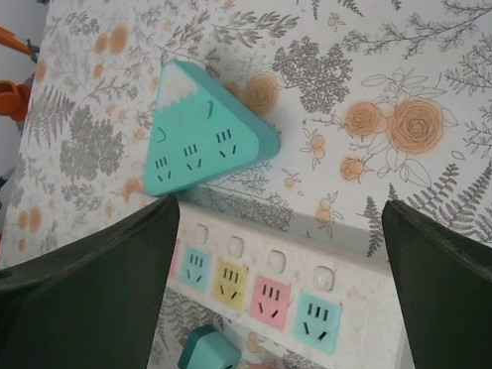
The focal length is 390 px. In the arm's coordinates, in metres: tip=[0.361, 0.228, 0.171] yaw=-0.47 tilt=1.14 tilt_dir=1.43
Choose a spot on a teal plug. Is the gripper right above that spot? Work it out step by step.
Teal plug: pixel (209, 357)
Where the gripper would land: (410, 215)
Error right in the image ≈ -0.167 m
Error up in the image ≈ -0.119 m
Image right, in the arm's axes = (cos(yaw), sin(yaw)) = (cos(-0.47), sin(-0.47)) = (0.892, -0.453)
Image up, in the arm's axes = (-sin(yaw), cos(yaw)) = (0.453, 0.892)
Move = error right × image right + error up × image up = -0.167 × (0.892, -0.453) + (-0.119) × (0.453, 0.892) = (-0.203, -0.030) m
New position = tip + move = (0.361, 0.228) + (-0.203, -0.030) = (0.158, 0.198) m
Length of the move = √((-0.203)² + (-0.030)²) = 0.205 m
Lined up (within 0.02 m)? 0.205 ≥ 0.02, so no
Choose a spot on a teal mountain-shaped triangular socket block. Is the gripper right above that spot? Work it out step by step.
Teal mountain-shaped triangular socket block: pixel (205, 136)
Where the gripper would land: (410, 215)
Error right in the image ≈ -0.165 m
Error up in the image ≈ 0.071 m
Image right, in the arm's axes = (cos(yaw), sin(yaw)) = (cos(-0.47), sin(-0.47)) = (0.892, -0.453)
Image up, in the arm's axes = (-sin(yaw), cos(yaw)) = (0.453, 0.892)
Move = error right × image right + error up × image up = -0.165 × (0.892, -0.453) + 0.071 × (0.453, 0.892) = (-0.115, 0.138) m
New position = tip + move = (0.361, 0.228) + (-0.115, 0.138) = (0.246, 0.366) m
Length of the move = √((-0.115)² + 0.138²) = 0.180 m
Lined up (within 0.02 m)? 0.180 ≥ 0.02, so no
